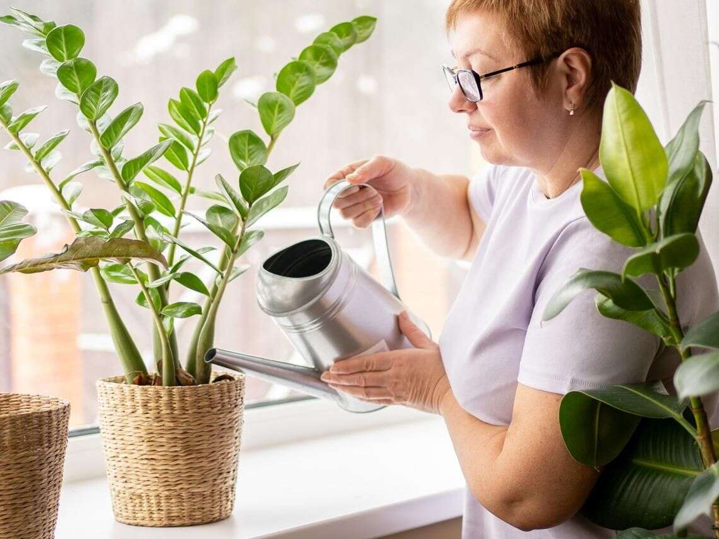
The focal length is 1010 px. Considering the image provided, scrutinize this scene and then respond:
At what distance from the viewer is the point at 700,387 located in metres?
0.66

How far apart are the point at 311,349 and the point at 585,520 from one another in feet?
1.17

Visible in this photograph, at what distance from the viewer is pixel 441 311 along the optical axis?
2129 millimetres

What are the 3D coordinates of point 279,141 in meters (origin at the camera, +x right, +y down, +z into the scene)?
(-0.15, -0.24, 1.87)

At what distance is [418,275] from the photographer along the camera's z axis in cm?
209

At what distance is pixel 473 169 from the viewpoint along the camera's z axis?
2.09 metres

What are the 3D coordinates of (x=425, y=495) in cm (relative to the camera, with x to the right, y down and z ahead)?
(9, 32, 142)

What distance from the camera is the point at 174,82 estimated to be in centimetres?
166

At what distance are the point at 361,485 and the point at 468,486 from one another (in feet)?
1.02

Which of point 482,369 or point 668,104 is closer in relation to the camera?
point 482,369

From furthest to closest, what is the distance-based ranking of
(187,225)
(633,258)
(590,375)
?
(187,225) > (590,375) > (633,258)

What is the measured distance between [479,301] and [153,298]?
38 centimetres

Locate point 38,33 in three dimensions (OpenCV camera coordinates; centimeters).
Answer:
(-35, -26, 107)

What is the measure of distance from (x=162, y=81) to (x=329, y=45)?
1.79 ft

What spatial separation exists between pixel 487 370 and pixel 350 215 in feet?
1.10

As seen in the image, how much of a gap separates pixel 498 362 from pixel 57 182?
0.76 metres

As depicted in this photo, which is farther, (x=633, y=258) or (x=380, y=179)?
(x=380, y=179)

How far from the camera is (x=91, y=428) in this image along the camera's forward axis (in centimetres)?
149

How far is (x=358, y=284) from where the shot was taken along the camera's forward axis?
1140mm

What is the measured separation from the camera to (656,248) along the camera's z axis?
2.43 feet

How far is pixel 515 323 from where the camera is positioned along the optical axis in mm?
1131

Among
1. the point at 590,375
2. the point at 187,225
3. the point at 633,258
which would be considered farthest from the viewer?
the point at 187,225

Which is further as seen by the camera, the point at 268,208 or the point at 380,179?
the point at 380,179
